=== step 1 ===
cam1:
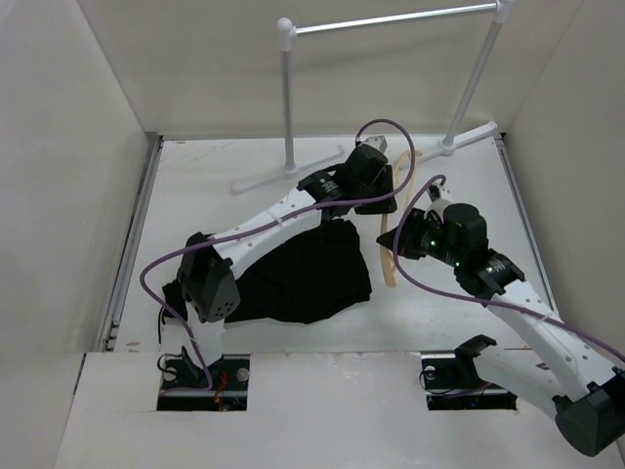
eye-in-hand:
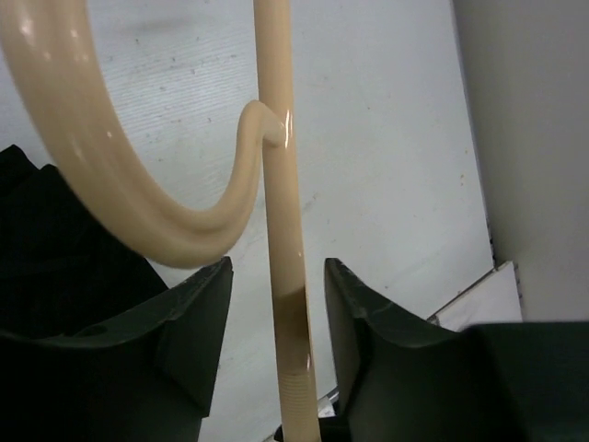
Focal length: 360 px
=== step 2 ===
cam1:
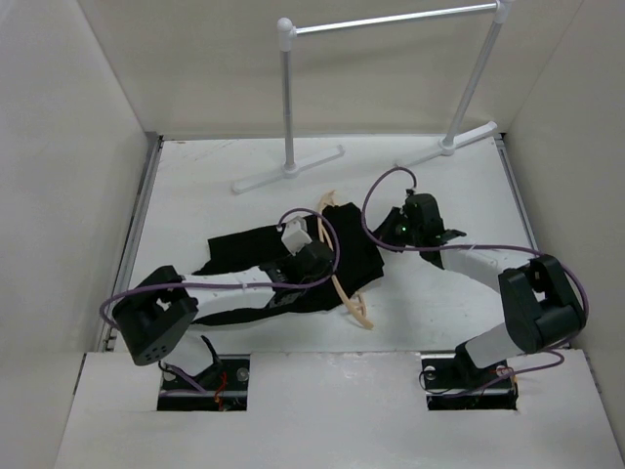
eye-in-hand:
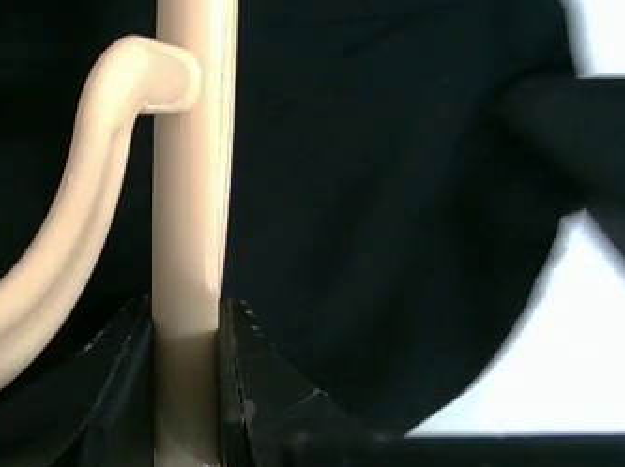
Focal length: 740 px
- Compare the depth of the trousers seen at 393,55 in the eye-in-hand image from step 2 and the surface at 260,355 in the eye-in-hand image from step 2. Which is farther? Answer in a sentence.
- Of the two, the trousers seen at 393,55 in the eye-in-hand image from step 2 and the surface at 260,355 in the eye-in-hand image from step 2, the farther is the trousers seen at 393,55 in the eye-in-hand image from step 2.
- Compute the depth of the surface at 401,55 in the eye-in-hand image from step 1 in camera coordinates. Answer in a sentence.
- From the lens, the surface at 401,55 in the eye-in-hand image from step 1 is about 44 centimeters away.
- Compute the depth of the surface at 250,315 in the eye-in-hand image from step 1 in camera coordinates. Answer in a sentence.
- Measured from the camera, the surface at 250,315 in the eye-in-hand image from step 1 is 38 centimeters away.
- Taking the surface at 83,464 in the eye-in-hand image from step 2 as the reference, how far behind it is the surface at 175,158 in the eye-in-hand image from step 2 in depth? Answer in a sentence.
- The depth of the surface at 175,158 in the eye-in-hand image from step 2 exceeds that of the surface at 83,464 in the eye-in-hand image from step 2 by 7 centimeters.
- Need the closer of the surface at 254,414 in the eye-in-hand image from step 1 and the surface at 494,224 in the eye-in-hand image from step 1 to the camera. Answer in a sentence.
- The surface at 254,414 in the eye-in-hand image from step 1 and the surface at 494,224 in the eye-in-hand image from step 1 differ in depth, and the closer of them is the surface at 254,414 in the eye-in-hand image from step 1.
